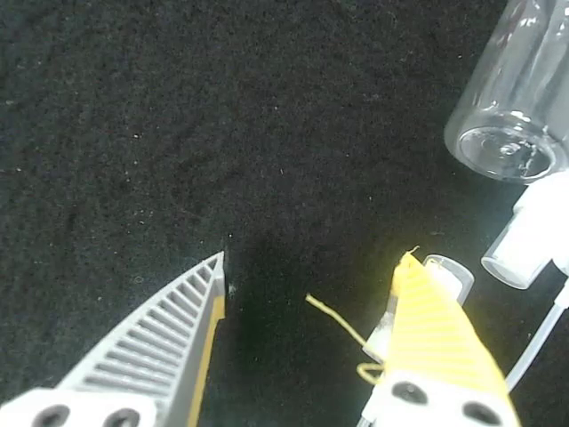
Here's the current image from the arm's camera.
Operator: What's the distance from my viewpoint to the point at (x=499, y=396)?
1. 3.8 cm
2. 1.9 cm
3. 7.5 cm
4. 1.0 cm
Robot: 3.
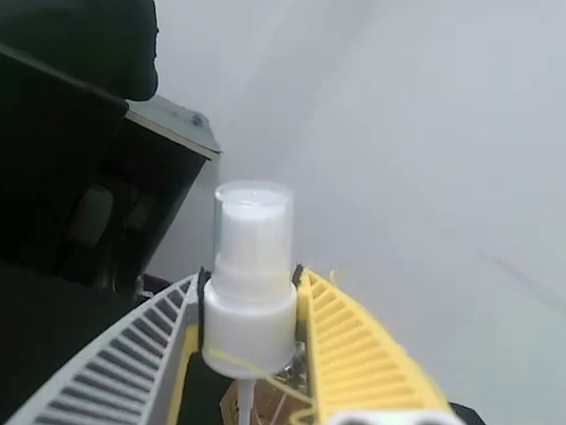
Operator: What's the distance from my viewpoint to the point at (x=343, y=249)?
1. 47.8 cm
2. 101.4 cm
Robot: 2.
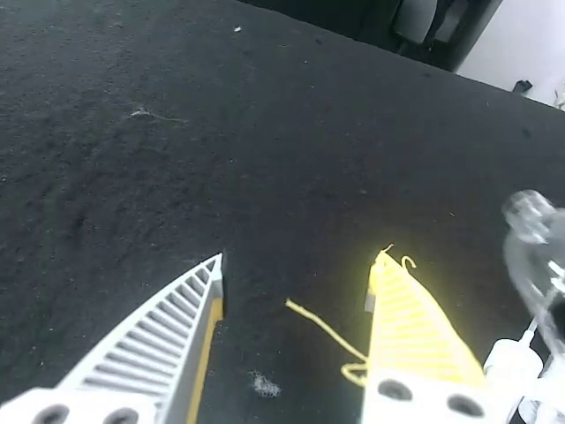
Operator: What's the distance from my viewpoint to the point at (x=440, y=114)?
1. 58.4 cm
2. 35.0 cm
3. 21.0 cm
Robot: 2.
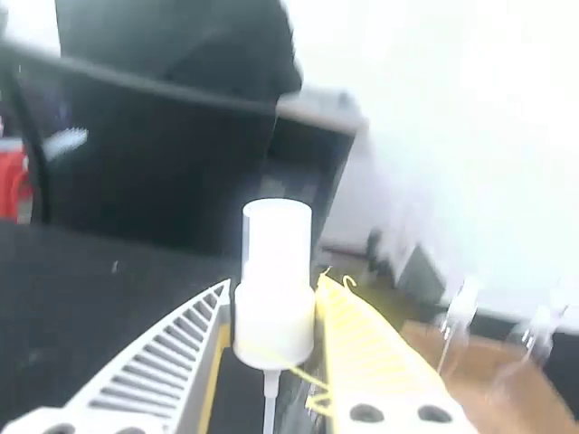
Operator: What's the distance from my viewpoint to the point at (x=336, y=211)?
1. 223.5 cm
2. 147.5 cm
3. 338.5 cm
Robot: 2.
